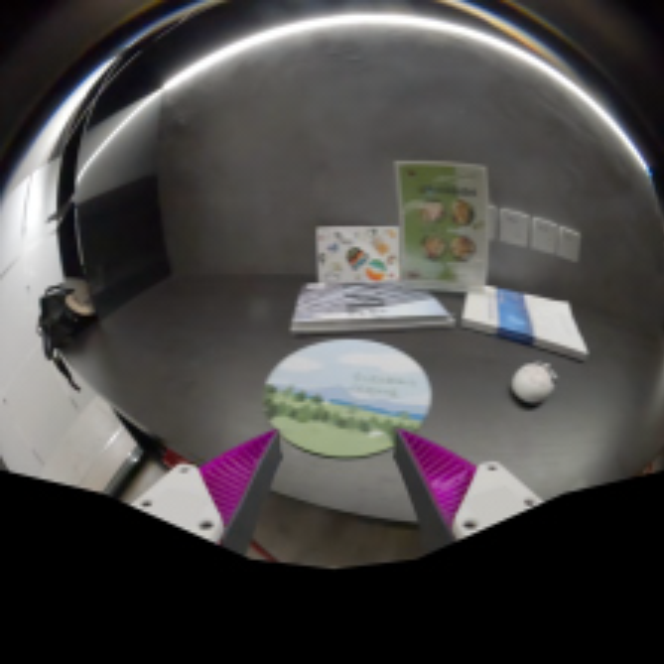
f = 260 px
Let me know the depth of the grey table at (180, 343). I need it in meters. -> The camera is 0.46m from the grey table at (180, 343).
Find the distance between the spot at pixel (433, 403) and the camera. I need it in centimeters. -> Its depth is about 30cm.
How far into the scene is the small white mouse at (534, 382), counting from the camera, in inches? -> The small white mouse at (534, 382) sits about 10in away.
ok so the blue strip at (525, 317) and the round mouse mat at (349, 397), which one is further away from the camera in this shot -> The blue strip, it's more distant.
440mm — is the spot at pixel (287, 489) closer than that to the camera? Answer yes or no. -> yes
